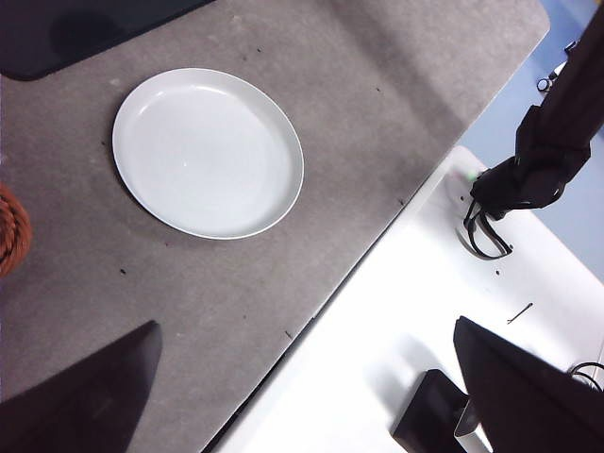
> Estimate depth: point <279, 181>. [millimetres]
458 mm
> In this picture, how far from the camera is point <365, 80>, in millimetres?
570 mm
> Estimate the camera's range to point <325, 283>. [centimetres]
44.5 cm
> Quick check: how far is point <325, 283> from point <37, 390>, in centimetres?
36.8 cm
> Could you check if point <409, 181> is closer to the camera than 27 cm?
no
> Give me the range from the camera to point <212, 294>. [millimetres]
394 mm
